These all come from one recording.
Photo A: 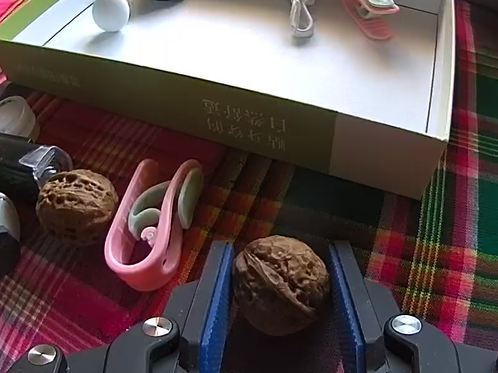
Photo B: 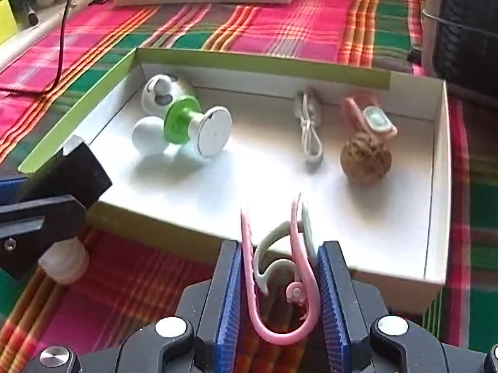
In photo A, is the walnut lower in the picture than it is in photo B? Yes.
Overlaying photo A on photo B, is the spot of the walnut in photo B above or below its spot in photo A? Above.
